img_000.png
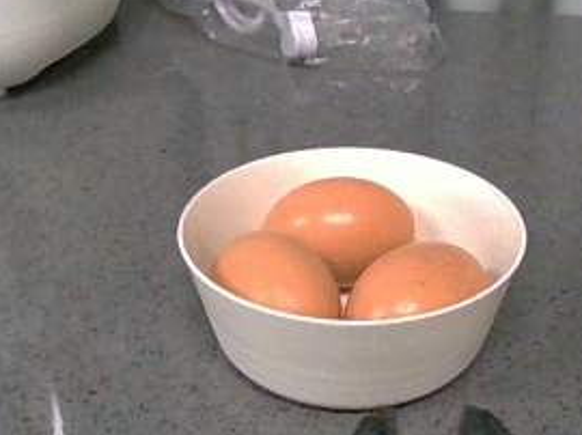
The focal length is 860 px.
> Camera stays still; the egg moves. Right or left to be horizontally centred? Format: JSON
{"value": "left"}
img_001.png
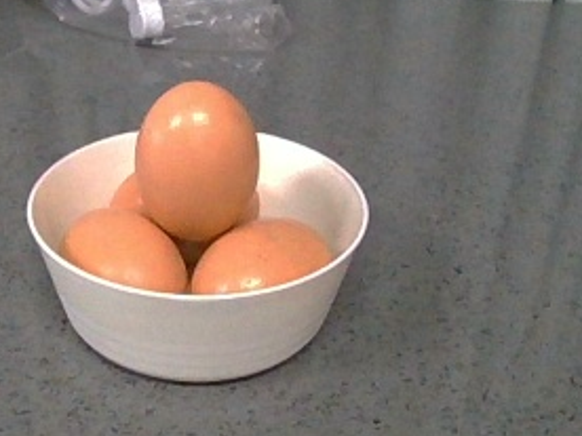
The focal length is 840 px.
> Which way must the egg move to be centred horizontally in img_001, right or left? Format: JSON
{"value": "right"}
